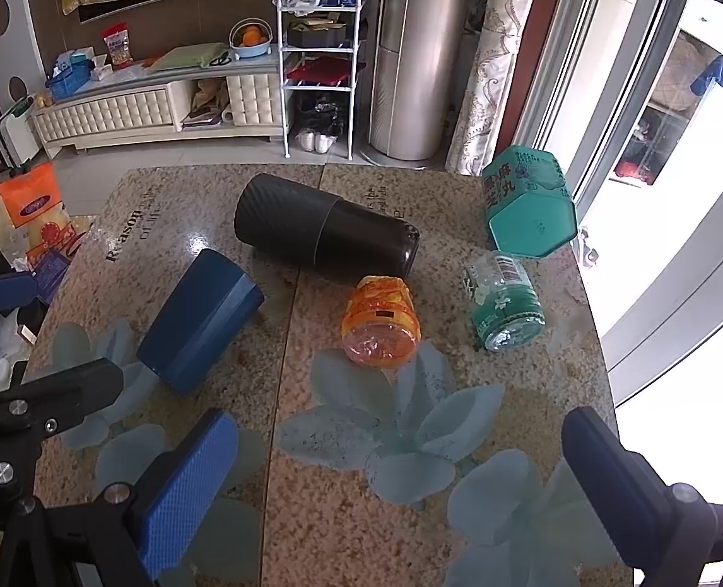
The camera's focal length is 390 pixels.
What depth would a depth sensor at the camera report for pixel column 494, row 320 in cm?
31.3
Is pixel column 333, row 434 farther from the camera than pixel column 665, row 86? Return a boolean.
false
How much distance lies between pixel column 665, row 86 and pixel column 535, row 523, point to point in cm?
184.0
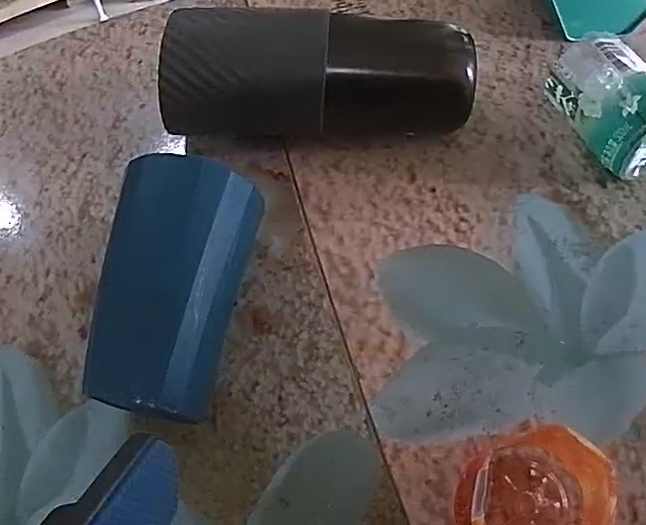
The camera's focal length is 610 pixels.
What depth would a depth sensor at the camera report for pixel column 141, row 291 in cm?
26.5
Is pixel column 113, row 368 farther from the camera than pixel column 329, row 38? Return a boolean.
false
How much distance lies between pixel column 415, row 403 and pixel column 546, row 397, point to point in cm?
6.7
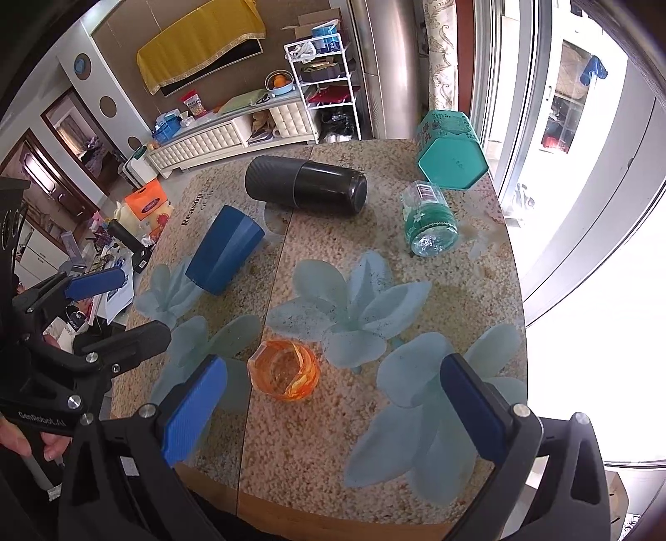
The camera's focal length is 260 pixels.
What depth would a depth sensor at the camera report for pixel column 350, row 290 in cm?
31.0
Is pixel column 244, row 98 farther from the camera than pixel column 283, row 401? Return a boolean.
true
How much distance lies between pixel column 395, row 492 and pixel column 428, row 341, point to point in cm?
17.4
